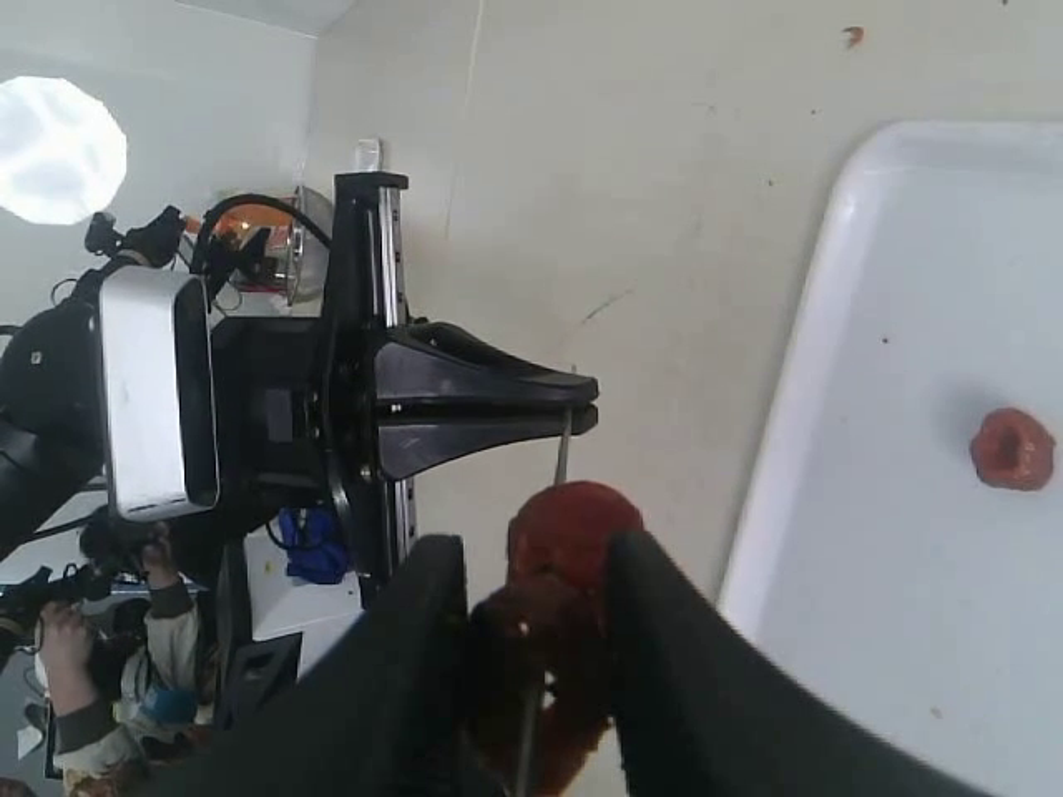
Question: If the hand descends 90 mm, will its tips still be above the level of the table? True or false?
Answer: True.

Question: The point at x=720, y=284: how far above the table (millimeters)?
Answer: 0 mm.

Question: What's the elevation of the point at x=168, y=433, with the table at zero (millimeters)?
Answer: 243 mm.

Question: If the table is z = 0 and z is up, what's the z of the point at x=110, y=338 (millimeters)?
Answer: 258 mm.

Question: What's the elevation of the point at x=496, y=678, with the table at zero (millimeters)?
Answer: 202 mm.

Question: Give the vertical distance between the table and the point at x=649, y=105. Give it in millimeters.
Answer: 0 mm.

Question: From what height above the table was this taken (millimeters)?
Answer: 246 mm.

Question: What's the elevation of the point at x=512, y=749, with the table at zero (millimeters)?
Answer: 200 mm.

